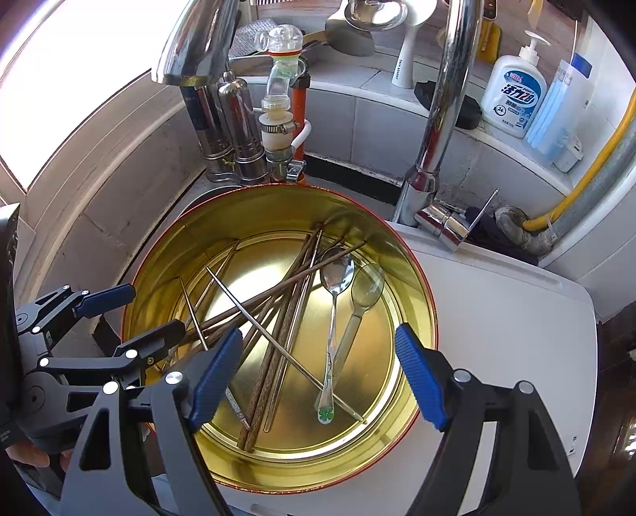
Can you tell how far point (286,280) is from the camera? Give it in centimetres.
25
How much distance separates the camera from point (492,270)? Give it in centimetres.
27
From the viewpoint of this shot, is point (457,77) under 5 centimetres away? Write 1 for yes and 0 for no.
0
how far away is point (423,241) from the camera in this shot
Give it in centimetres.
29
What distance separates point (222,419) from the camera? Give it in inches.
8
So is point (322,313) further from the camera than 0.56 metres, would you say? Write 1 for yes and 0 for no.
0
